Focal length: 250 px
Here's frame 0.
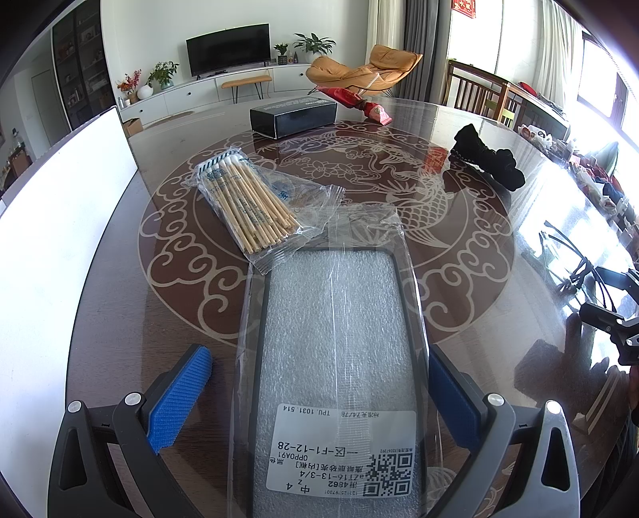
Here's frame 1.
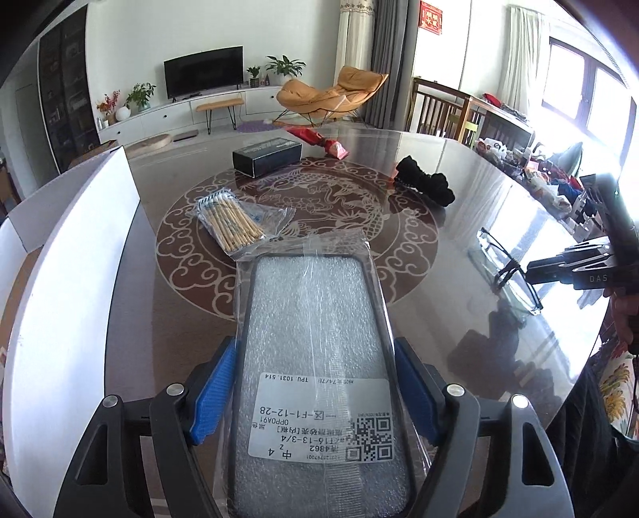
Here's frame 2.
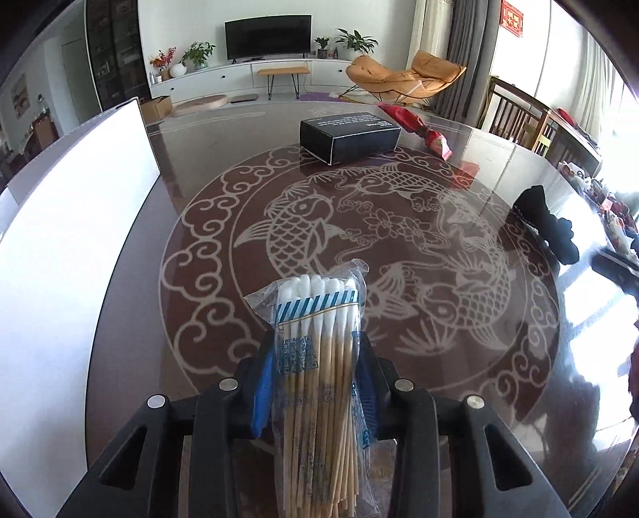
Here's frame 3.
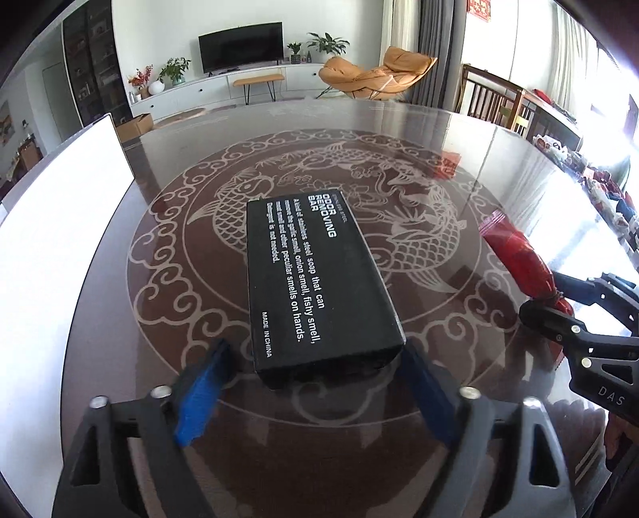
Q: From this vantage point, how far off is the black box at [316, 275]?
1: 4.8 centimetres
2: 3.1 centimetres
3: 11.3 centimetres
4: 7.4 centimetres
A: 3
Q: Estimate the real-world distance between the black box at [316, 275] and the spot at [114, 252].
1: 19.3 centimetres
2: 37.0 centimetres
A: 1
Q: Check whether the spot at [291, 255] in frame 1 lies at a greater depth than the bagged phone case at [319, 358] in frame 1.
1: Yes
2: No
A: 1
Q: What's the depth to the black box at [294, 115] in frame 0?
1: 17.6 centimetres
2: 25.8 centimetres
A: 2
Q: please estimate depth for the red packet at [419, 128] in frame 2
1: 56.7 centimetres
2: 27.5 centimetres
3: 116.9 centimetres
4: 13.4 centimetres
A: 2
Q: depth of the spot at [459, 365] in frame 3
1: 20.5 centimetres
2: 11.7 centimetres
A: 2
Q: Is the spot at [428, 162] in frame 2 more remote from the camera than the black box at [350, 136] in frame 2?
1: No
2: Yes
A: 2
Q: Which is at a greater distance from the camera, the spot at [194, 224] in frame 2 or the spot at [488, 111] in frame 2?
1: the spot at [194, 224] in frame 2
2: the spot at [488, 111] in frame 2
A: 2
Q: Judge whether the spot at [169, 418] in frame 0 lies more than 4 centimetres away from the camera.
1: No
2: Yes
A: 2
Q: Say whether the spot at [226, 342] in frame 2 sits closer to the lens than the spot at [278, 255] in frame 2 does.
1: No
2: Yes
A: 2
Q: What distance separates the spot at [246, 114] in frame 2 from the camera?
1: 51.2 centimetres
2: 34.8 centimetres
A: 2
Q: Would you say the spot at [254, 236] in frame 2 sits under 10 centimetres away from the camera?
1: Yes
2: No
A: 2
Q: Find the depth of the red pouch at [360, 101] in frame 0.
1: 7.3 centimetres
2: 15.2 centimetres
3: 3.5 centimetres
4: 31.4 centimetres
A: 4
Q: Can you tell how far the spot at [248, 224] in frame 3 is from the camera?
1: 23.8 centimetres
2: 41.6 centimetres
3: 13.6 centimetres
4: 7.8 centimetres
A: 3
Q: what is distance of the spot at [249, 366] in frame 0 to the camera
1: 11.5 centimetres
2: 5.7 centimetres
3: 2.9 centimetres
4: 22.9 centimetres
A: 1
